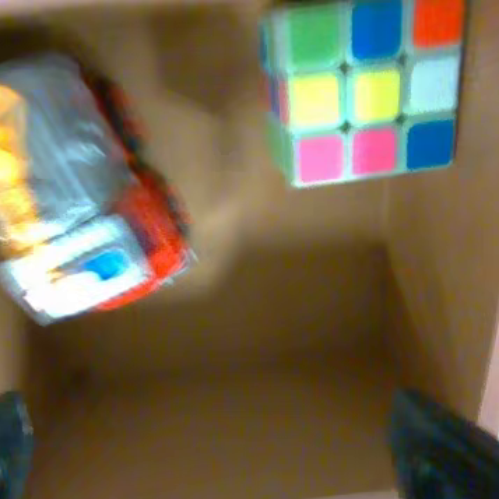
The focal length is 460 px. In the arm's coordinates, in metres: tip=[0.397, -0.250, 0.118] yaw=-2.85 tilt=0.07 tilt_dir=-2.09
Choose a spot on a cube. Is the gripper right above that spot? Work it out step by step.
Cube: pixel (359, 56)
Spot straight below the gripper: (199, 212)
Gap right in the picture ≈ 0.049 m
Gap up in the picture ≈ 0.070 m
Picture right, in the arm's axes = (cos(yaw), sin(yaw)) = (cos(-2.85), sin(-2.85)) = (-0.958, -0.287)
Picture up, in the arm's axes = (-sin(yaw), cos(yaw)) = (0.287, -0.958)
Move = gap right · picture right + gap up · picture up = 0.049 · (-0.958, -0.287) + 0.070 · (0.287, -0.958) = (-0.027, -0.081) m
Target = tip + move = (0.397, -0.250) + (-0.027, -0.081) = (0.370, -0.331) m
Distance to move = √((-0.027)² + (-0.081)²) = 0.085 m
Lined up (within 0.02 m)? 0.085 ≥ 0.02, so no
